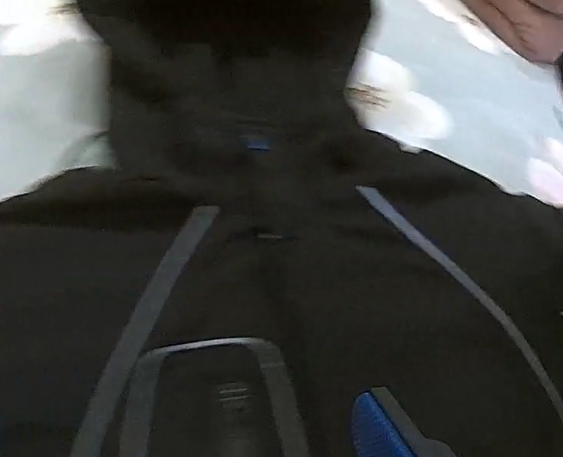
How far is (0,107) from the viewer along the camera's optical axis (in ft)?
1.181

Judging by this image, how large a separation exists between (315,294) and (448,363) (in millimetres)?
105

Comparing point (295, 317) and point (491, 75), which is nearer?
point (295, 317)

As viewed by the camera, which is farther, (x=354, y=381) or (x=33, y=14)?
(x=33, y=14)

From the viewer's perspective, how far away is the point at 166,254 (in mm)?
291

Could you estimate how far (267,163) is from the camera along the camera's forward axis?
1.127 feet

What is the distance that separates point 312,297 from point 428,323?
0.283 ft

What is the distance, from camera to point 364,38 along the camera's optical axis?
414 millimetres

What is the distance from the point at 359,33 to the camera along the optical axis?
0.412 m

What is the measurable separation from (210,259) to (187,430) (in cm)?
10.8

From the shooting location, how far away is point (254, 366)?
0.266m

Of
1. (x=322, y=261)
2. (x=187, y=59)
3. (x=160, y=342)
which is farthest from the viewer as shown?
(x=187, y=59)

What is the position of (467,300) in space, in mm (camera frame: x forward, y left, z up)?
(331, -142, -51)

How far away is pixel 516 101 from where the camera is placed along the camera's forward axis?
0.594m

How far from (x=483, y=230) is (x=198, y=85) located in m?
0.266

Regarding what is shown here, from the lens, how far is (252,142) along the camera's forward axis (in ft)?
1.147

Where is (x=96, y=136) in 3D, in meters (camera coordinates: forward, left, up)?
(0.367, 0.151, 0.079)

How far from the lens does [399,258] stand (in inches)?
13.25

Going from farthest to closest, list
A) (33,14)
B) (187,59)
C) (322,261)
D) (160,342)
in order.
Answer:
(33,14), (187,59), (322,261), (160,342)

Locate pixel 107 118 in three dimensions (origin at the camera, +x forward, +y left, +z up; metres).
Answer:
(0.330, 0.128, 0.084)

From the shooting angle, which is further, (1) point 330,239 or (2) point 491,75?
(2) point 491,75

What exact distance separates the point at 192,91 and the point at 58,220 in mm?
150

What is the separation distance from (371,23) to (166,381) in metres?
0.353
